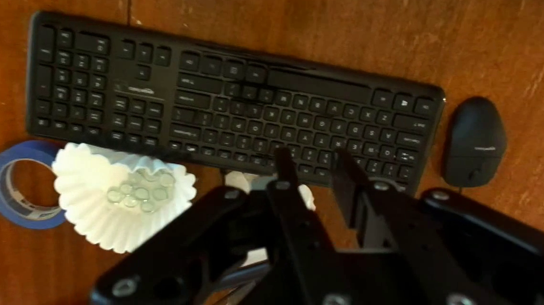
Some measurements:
(1) For the mouse to end up at the long black keyboard at 234,100, does it shift right or left?
Solution: left
(2) Moving the white fluted bowl at 130,196 toward the long black keyboard at 234,100: up or down, as seen in the picture?
Solution: up
(3) On the screen, to get to the white fluted bowl at 130,196, which vertical direction does the mouse need to take?
Solution: down
(4) what sideways direction should the white fluted bowl at 130,196 move in to be centred in the image horizontally?
Solution: right
